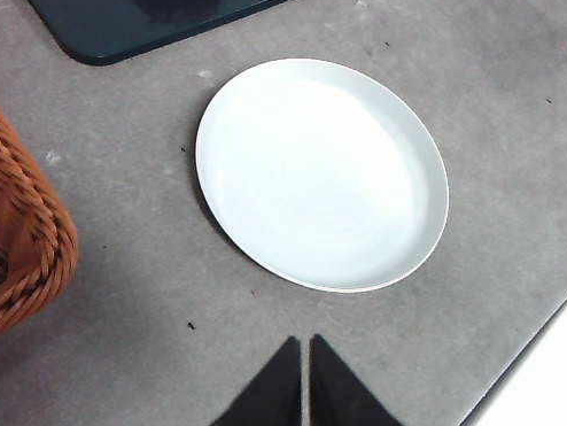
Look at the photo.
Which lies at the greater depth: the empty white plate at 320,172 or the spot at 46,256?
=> The empty white plate at 320,172 lies farther out.
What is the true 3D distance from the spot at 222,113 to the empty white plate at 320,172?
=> 8.2 cm
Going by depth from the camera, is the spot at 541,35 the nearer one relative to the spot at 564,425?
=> No
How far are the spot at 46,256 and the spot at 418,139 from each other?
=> 27.7 cm
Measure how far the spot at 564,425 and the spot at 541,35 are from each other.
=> About 38.2 cm apart.
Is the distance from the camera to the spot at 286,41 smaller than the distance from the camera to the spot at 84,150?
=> No
